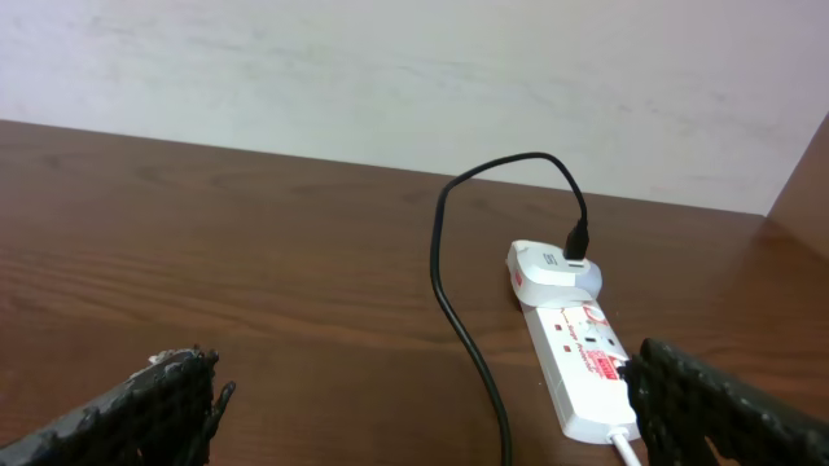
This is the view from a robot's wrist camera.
Query: How far do the fingertips need to slide left or right to match up with the white adapter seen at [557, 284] in cm? Answer in JSON. Count right as positive.
Result: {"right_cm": 11.7}
